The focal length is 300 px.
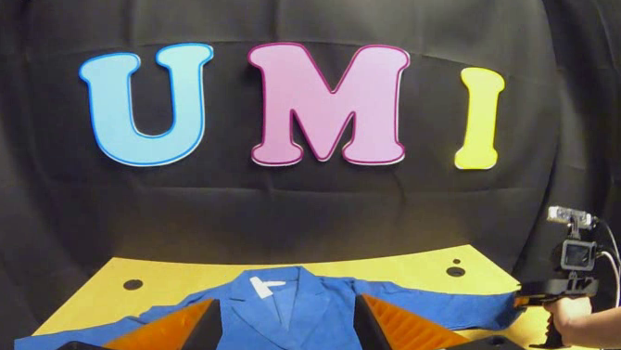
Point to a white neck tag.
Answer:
[263,287]

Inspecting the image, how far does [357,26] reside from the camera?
1.756ft

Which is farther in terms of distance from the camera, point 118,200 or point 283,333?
point 118,200

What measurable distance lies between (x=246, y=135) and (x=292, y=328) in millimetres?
442

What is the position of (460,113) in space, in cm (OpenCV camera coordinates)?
(35.1, -16.0, 61.5)

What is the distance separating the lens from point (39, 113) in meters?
0.523

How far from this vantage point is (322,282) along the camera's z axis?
24.31 inches

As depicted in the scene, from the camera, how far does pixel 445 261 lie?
27.58 inches

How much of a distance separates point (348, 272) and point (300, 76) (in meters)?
0.513

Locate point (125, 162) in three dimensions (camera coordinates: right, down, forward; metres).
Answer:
(-0.426, -0.035, 0.589)

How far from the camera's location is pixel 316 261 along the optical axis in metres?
0.712

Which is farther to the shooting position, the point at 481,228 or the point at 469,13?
the point at 481,228

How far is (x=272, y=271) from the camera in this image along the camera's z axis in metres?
0.662

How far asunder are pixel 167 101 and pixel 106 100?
161 millimetres

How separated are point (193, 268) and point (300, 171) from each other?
1.281ft

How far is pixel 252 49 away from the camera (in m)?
0.538

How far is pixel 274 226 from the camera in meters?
0.670

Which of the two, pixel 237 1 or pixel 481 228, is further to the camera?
pixel 481 228
